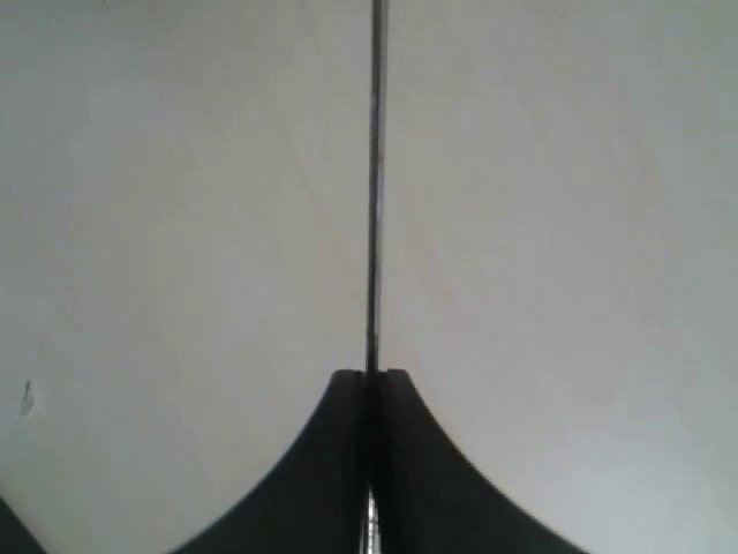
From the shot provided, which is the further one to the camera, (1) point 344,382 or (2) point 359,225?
(2) point 359,225

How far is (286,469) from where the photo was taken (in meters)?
0.08

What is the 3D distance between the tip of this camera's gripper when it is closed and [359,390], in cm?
1.8

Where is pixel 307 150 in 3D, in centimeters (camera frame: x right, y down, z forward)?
(-2.2, -3.8, 20.8)

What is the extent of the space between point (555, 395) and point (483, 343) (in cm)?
3.7

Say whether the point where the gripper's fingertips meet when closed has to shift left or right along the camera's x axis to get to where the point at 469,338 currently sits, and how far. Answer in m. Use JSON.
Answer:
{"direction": "right", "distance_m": 0.039}

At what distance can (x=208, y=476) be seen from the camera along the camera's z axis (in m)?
0.23

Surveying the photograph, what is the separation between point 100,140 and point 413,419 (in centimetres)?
16.6

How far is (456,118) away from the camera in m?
0.21

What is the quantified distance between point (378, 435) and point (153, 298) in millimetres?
145

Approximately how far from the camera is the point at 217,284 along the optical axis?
8.57 inches

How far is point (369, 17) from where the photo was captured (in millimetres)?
199

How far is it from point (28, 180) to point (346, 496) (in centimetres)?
18.9

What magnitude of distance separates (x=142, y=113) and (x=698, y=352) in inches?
9.15

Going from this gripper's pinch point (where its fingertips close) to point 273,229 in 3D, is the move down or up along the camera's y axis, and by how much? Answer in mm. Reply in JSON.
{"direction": "up", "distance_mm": 43}

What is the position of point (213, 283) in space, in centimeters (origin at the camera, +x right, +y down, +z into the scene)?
(-5.9, 1.1, 21.8)

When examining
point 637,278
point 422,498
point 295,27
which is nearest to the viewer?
point 422,498

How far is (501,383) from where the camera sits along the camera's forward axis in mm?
230

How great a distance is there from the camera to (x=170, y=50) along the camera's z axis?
200 millimetres

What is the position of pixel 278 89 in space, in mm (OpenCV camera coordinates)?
(-32, -59, 203)

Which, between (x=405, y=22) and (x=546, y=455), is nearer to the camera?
(x=405, y=22)

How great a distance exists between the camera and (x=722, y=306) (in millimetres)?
226

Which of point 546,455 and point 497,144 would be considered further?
point 546,455

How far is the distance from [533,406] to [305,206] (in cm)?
12.3

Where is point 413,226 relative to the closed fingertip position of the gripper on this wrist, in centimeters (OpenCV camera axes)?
(1.6, -4.4, 9.6)

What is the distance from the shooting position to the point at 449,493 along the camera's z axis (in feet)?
0.24

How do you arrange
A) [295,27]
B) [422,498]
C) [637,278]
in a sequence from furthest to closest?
1. [637,278]
2. [295,27]
3. [422,498]
